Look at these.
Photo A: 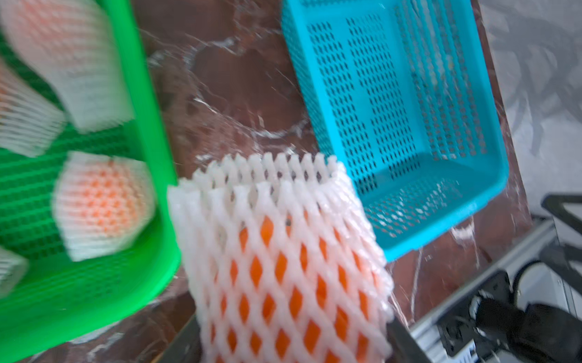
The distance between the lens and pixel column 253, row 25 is 13 in.
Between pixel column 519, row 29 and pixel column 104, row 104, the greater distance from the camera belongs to pixel column 519, row 29.
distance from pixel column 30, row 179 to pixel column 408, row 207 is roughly 17 in
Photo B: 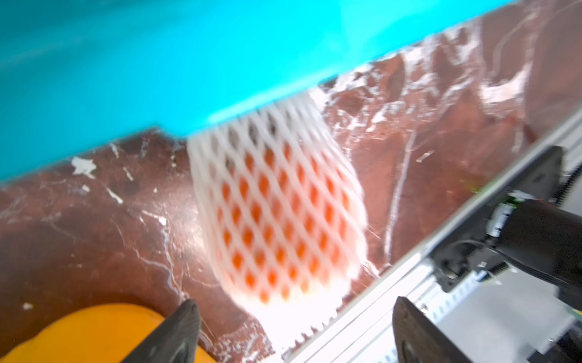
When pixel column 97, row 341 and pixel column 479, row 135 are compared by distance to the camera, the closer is pixel column 97, row 341.
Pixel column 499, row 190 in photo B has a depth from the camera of 10 in.
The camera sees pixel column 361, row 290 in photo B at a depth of 9 in.
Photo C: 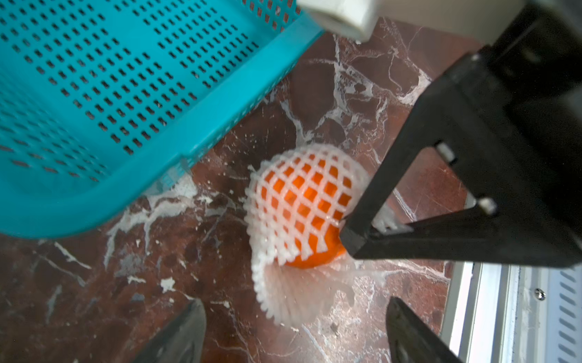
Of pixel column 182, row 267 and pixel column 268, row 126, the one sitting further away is pixel column 268, row 126.
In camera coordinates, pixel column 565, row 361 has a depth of 8 in.
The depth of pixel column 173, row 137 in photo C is 4 in.
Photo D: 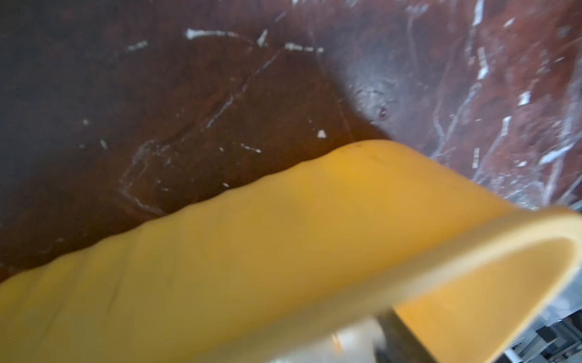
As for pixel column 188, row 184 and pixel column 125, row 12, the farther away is pixel column 188, row 184.
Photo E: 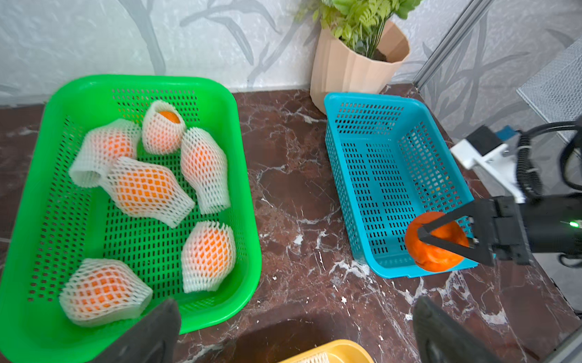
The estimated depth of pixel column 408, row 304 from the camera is 17 in.
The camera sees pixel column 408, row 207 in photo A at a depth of 13 in.
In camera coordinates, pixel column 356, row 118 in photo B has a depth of 7 in.
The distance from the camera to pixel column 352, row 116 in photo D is 4 in.
